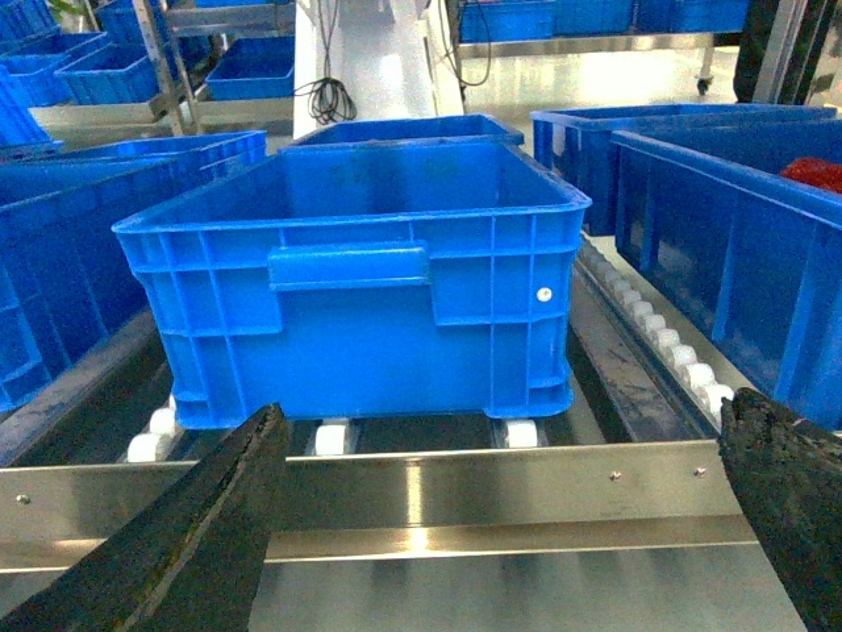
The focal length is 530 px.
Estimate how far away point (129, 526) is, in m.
0.072
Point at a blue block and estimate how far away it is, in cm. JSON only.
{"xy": [734, 240], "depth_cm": 45.4}
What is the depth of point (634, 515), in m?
0.364
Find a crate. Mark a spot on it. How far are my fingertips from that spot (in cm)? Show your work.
Where the fingertips would meet: at (475, 445), depth ≈ 10.1 cm
Crate: at (337, 279), depth ≈ 34.2 cm
Forward = object depth - fingertip depth = 34.2 - 10.1 = 24.1 cm
Right of the fingertips ≈ -6.8 cm
Down from the fingertips ≈ -5.3 cm
Distance = √(forward² + right² + down²) = √(24.1² + (-6.8)² + (-5.3)²) = 25.6 cm
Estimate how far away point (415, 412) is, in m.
0.412
